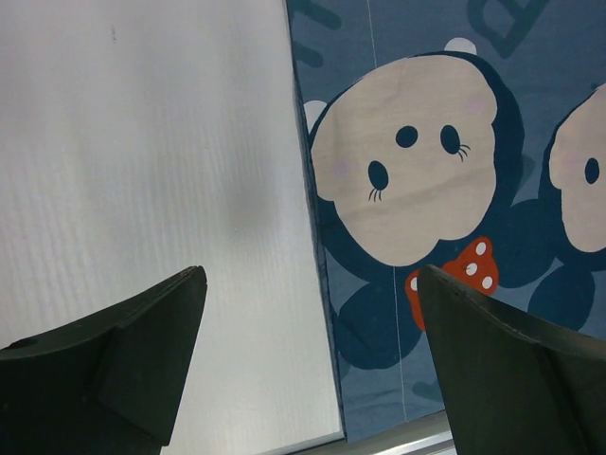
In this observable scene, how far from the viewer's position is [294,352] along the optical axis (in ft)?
0.810

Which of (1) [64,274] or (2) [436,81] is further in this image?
(2) [436,81]

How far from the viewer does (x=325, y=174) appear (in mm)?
223

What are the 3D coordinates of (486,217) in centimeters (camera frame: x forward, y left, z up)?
(26.3, -12.7, 0.8)

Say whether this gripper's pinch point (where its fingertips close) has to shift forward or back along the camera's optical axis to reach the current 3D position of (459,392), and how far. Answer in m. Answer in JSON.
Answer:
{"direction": "back", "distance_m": 0.043}

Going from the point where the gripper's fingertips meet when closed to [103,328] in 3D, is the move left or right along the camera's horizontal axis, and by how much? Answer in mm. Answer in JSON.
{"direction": "left", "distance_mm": 48}

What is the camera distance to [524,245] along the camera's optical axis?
0.915 ft

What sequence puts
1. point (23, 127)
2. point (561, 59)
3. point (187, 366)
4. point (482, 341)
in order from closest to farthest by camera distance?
point (482, 341) < point (187, 366) < point (23, 127) < point (561, 59)

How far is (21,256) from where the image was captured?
0.621 feet

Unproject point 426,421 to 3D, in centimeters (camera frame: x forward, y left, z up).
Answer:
(30.1, -9.8, -15.9)

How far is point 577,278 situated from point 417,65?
0.225 metres

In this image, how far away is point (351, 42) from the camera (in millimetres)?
208

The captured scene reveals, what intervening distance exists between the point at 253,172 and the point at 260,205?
2.0 centimetres

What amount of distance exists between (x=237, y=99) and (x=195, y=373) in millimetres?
167

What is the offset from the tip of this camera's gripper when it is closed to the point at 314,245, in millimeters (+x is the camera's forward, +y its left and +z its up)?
(84, -3, 9)

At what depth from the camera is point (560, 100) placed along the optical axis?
0.256 metres

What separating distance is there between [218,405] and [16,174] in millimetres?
176

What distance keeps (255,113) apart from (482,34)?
0.152 m

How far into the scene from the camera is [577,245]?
0.964 ft

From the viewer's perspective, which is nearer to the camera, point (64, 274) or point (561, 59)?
point (64, 274)

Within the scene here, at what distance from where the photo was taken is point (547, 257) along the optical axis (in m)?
0.288

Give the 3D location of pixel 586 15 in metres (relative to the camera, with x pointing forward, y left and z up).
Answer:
(0.246, -0.187, 0.142)

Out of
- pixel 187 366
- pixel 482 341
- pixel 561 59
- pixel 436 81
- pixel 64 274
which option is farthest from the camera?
pixel 561 59

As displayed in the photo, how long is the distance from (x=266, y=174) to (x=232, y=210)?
2.9 centimetres

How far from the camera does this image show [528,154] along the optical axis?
25.9cm

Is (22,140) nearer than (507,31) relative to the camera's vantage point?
Yes

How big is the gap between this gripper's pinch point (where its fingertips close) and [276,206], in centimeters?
8.0
